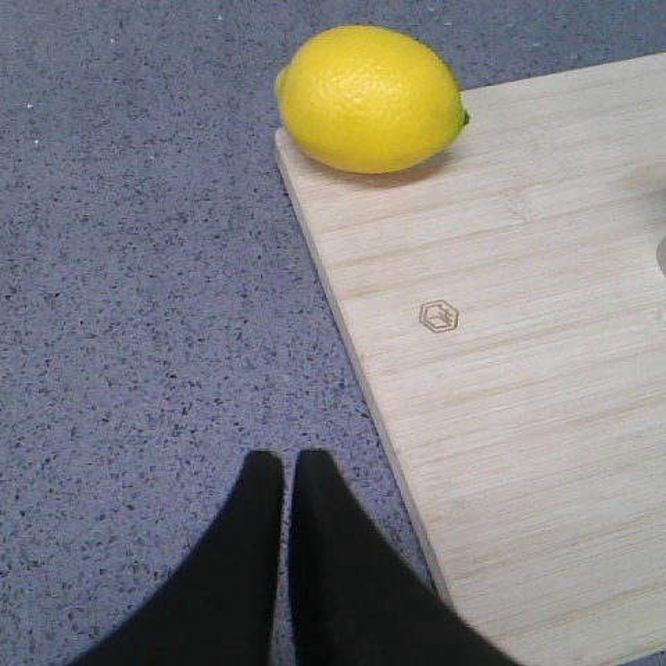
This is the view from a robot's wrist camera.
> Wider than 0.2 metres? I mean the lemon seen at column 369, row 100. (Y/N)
N
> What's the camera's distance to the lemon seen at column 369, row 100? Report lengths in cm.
around 29.9 centimetres
